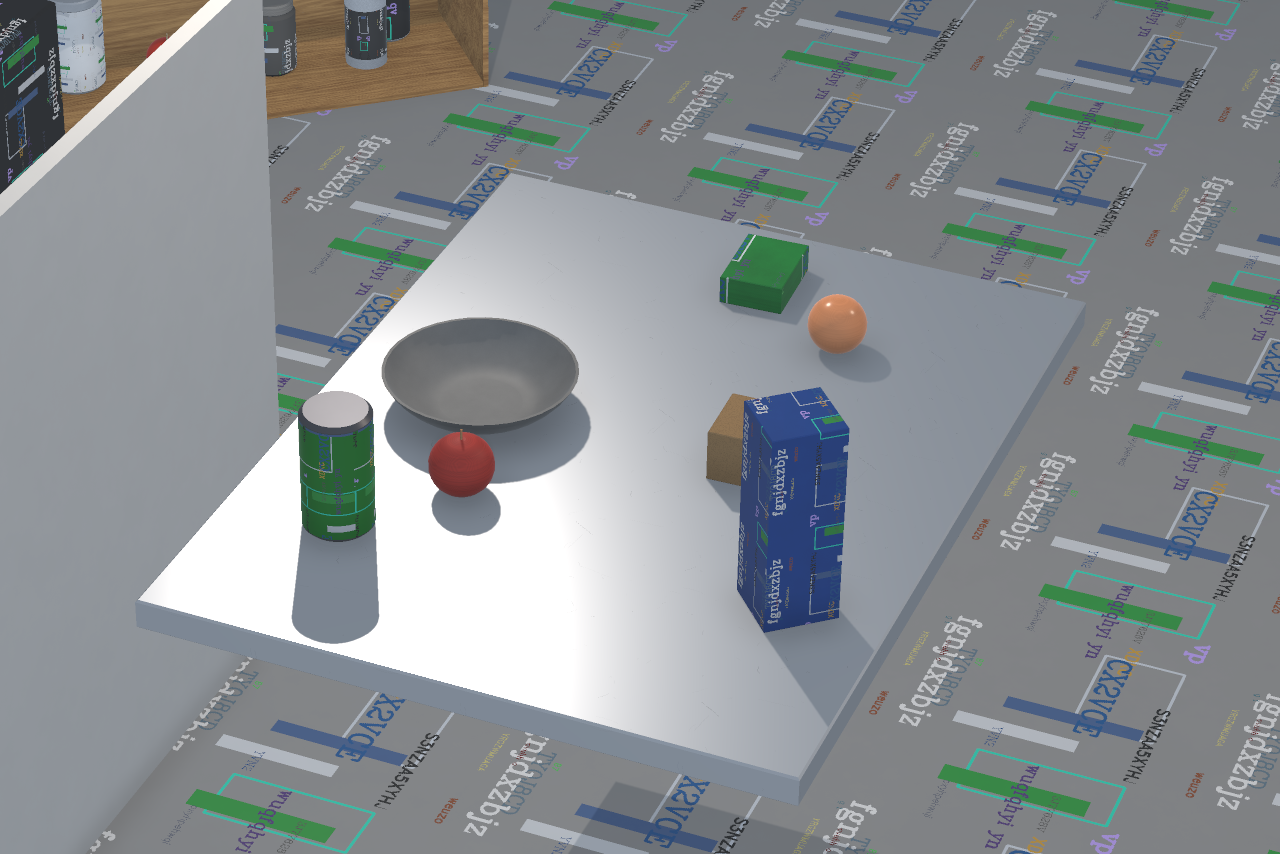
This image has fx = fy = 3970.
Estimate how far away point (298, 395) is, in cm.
487.2
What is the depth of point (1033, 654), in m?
4.462
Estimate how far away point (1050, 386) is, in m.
4.918
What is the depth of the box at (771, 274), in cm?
386.3
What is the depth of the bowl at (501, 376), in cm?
368.5
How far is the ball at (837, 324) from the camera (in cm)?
376.8
